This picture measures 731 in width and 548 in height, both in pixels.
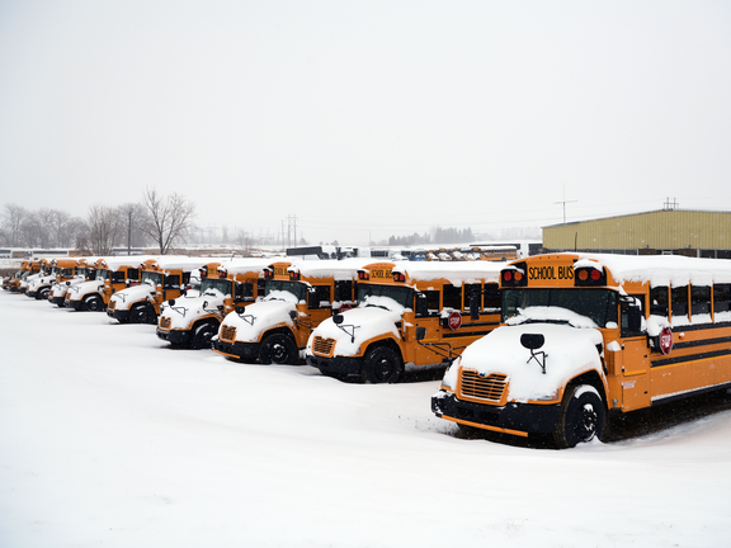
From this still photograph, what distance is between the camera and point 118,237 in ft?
194

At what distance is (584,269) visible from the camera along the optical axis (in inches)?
279

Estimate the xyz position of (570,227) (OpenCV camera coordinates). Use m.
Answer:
(12.83, -2.90, 35.30)

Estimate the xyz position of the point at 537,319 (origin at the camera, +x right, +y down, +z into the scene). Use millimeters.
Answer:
(2274, 596, 7486)

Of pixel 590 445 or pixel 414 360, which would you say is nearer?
pixel 590 445

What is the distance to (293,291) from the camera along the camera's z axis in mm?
13378

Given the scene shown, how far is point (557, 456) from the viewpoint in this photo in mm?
5948

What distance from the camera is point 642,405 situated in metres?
7.27

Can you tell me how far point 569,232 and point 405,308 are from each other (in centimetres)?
2781

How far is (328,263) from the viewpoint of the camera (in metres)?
13.7

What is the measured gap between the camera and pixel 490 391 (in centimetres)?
661

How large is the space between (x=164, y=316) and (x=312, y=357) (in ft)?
19.6

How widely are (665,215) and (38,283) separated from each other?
33209mm

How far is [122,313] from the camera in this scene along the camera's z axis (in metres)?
19.9

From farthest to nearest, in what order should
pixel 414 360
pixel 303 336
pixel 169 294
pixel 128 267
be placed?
pixel 128 267
pixel 169 294
pixel 303 336
pixel 414 360

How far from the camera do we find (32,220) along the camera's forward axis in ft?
93.6

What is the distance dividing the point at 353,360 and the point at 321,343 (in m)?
0.86

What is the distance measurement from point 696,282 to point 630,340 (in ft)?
6.40

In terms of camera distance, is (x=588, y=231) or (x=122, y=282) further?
(x=588, y=231)

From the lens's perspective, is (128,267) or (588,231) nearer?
(128,267)

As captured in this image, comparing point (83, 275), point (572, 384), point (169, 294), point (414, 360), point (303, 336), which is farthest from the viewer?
point (83, 275)

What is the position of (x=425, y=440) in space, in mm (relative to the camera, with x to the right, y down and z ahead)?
(709, 1956, 6715)

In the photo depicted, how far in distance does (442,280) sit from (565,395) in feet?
15.9
